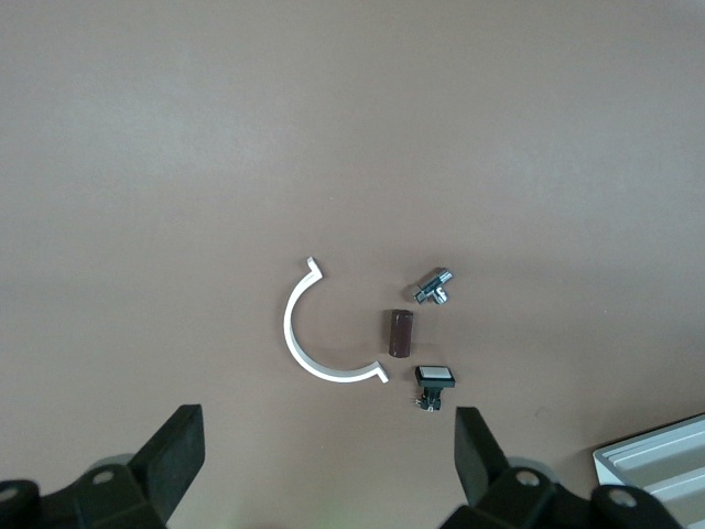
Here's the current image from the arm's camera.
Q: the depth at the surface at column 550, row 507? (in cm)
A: Close to 9.7cm.
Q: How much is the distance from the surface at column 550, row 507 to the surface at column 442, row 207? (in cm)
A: ~50.0cm
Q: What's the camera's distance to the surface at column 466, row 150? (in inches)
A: Somewhere near 22.1in.
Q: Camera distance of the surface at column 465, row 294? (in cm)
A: Roughly 59.7cm from the viewpoint.
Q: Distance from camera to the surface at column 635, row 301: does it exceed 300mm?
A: yep
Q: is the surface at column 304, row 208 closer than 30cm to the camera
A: nope
